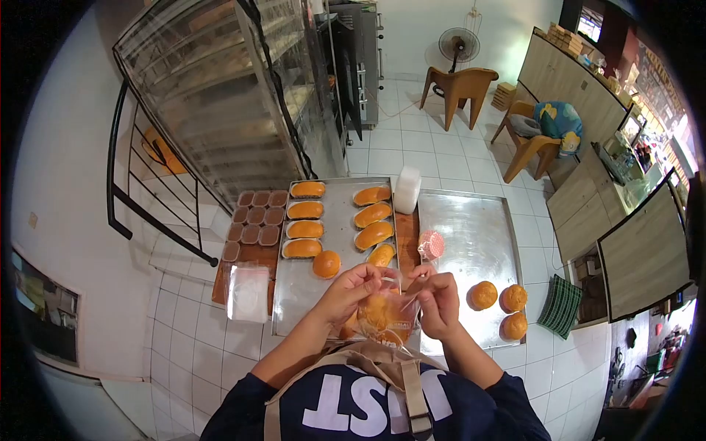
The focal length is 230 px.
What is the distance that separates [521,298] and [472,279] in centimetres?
19.6

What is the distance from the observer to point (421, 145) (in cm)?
191.5

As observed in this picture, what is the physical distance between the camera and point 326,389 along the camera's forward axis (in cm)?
22.4

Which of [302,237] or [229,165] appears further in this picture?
[229,165]

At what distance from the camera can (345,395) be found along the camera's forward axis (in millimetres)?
220

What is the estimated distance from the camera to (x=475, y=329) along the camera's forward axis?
38.32 inches

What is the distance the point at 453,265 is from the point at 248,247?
73.7cm

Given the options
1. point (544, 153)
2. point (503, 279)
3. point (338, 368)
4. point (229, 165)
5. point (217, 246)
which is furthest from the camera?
point (544, 153)

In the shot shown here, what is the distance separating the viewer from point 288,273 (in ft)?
2.407

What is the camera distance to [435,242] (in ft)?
2.269

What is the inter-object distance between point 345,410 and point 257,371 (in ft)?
0.691

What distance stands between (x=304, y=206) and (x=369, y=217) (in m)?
0.243

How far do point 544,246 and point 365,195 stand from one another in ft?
5.416

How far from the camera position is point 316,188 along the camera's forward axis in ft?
2.858

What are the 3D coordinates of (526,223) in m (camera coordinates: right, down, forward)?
(1.434, -0.044, 1.538)

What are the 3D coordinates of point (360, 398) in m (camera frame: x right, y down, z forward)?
(0.002, 0.207, 0.220)

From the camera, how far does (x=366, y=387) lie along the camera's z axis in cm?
23.7

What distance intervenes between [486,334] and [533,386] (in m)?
0.786

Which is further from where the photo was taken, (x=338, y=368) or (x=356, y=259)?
(x=356, y=259)

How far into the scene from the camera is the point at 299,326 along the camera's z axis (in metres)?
0.335

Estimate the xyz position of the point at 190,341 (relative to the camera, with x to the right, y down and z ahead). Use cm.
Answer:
(-128.8, 86.6, 121.9)

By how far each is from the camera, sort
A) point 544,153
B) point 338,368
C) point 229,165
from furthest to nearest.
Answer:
point 544,153 > point 229,165 > point 338,368

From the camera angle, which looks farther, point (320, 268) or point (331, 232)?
point (331, 232)
